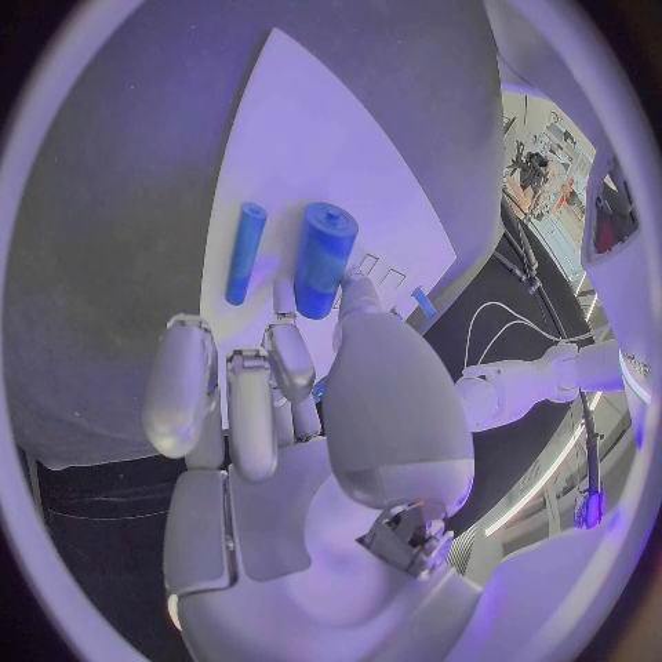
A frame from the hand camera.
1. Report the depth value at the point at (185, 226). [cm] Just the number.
7.5
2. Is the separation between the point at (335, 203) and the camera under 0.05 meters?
no
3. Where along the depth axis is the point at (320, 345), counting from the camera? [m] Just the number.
0.243
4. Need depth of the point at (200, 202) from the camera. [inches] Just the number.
2.8
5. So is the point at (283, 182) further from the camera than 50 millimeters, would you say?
yes
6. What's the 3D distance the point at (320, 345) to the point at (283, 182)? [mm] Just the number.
178
